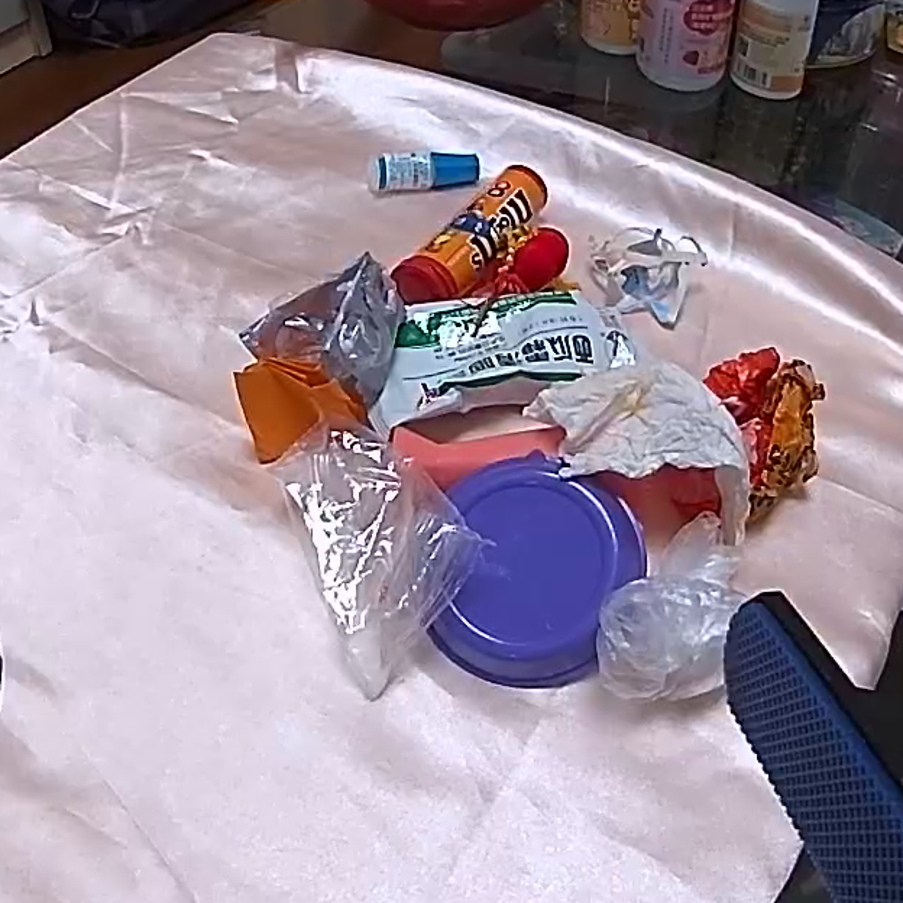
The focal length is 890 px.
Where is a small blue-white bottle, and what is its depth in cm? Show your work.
Pixel: (421, 170)
Edge pixels: (377, 174), (483, 168)
Apparent size = √((483 − 377)² + (174 − 168)²) = 106 px
True size ≈ 5.6 cm
Distance = focal length × true size / apparent size = 890 × 5.6 / 106 = 47.0 cm
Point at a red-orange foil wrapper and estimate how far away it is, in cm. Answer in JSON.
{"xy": [779, 423], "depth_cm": 29.0}
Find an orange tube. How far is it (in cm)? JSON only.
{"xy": [475, 235], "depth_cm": 39.3}
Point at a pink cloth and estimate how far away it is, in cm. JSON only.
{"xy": [78, 582], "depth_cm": 30.7}
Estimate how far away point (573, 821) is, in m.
0.236
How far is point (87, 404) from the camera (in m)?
0.369
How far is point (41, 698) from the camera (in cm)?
27.3
